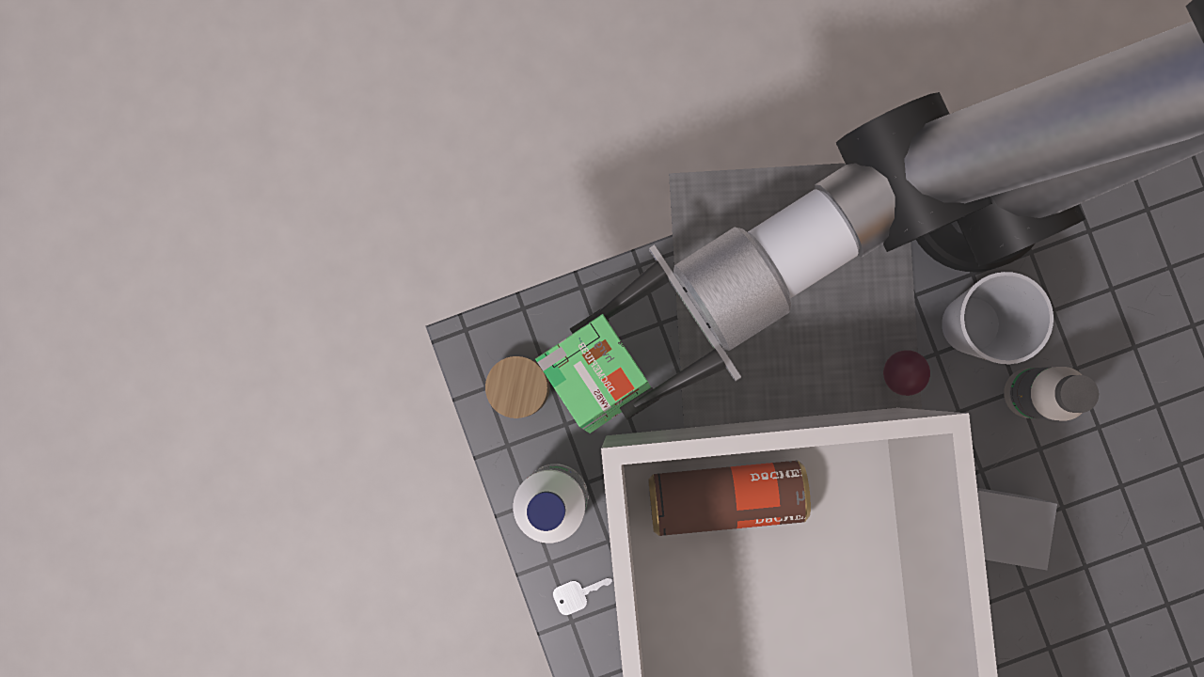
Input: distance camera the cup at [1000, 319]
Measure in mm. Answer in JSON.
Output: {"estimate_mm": 1061}
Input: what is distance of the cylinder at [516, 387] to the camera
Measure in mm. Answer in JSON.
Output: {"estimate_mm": 1040}
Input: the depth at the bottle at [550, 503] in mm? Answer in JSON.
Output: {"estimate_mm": 942}
